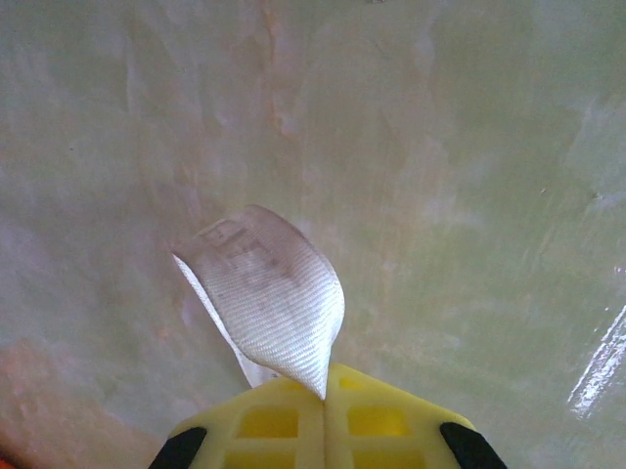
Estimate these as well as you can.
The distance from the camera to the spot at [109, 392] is 21.0 cm.
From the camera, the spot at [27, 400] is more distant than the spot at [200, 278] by 17.6 cm.
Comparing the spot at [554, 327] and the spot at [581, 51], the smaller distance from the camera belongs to the spot at [581, 51].
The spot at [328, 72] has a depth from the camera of 9.5 cm.
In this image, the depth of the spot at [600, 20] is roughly 7.4 cm.
